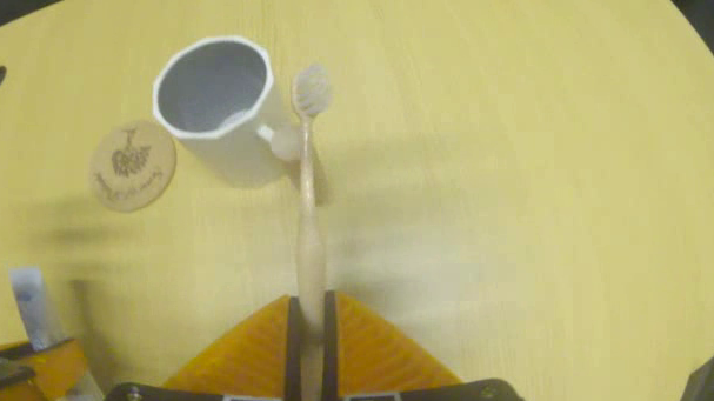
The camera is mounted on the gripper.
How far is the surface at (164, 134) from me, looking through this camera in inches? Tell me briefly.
Roughly 12.1 in.
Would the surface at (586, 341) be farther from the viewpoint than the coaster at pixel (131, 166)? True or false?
false
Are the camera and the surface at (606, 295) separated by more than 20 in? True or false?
false
